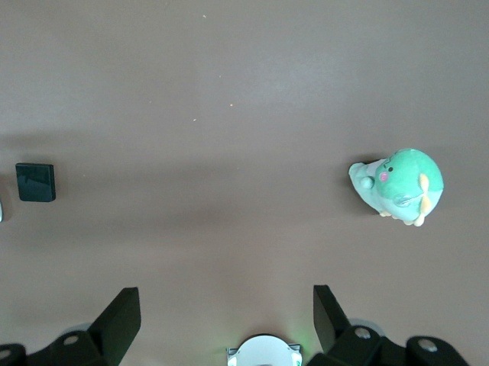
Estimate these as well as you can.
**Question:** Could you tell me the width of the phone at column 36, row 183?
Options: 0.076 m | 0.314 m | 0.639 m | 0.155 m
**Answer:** 0.076 m

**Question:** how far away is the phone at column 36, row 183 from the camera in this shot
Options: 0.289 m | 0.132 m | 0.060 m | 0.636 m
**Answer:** 0.636 m

